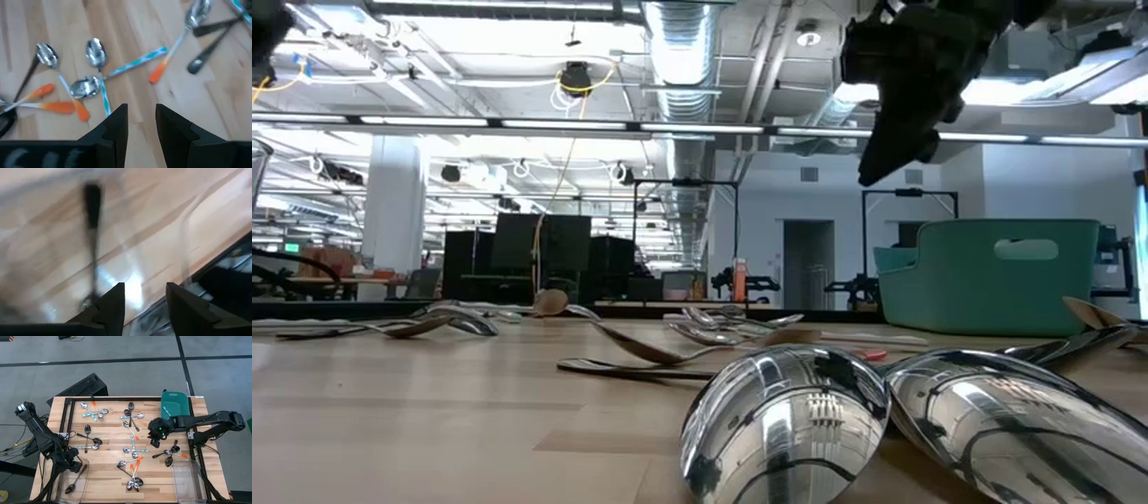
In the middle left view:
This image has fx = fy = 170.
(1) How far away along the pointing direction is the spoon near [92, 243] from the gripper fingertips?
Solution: 10.2 cm
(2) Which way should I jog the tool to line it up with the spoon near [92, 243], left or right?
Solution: left
